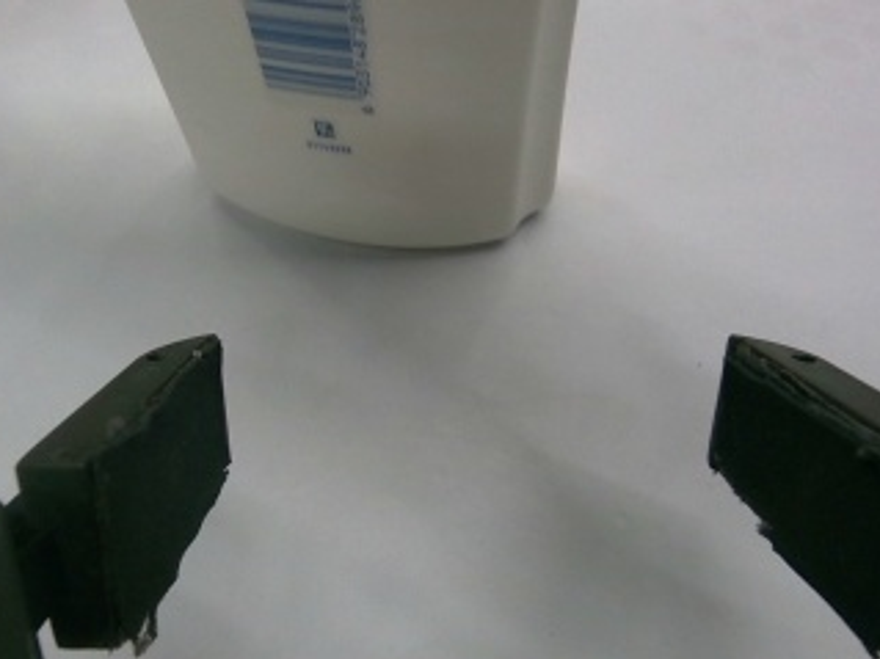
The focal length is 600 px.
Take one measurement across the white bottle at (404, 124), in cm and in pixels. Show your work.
True size ≈ 9.0 cm
Opposite edges: (180, 124), (558, 124)
Apparent size = 558 − 180 = 378 px
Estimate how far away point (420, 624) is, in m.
0.12
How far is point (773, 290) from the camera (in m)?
0.15
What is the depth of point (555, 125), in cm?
14.2
